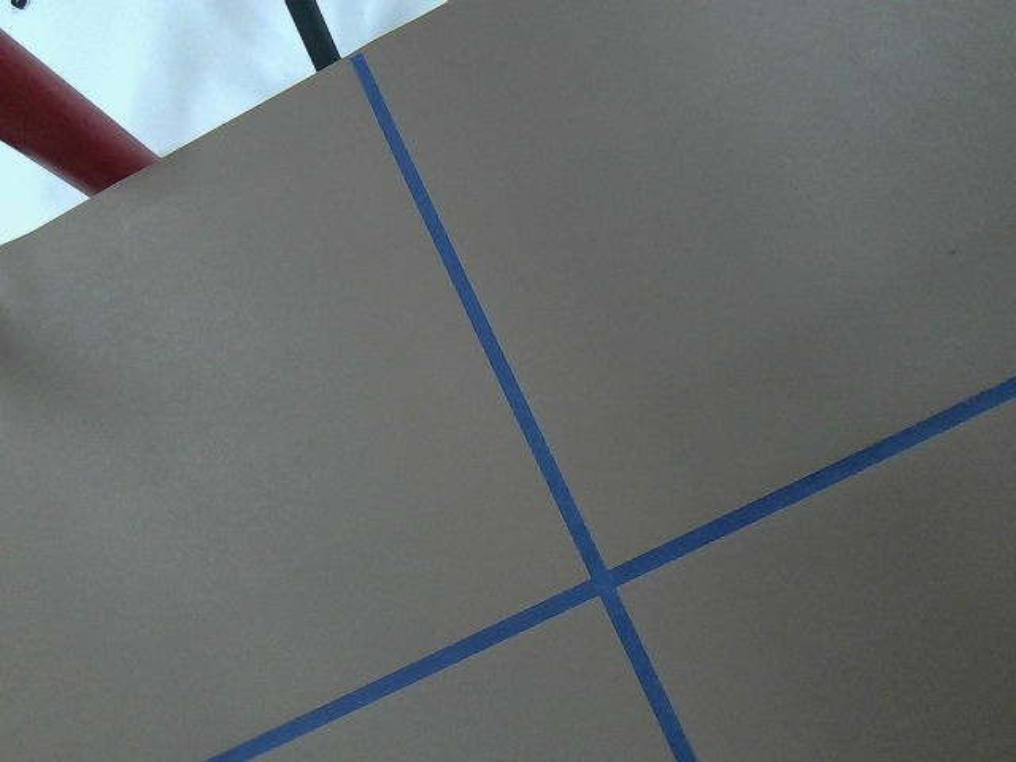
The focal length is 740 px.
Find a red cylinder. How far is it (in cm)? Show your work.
Position in the image: (51, 123)
Opposite edges: (29, 156), (79, 94)
Apparent span = √((79 - 29)² + (156 - 94)²) = 80 px
Physical span ≈ 5.8 cm
Distance = focal length × physical span / apparent span = 740 × 5.8 / 80 = 53.6 cm
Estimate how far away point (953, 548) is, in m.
0.38
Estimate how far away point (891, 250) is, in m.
0.42
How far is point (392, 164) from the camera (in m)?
0.49
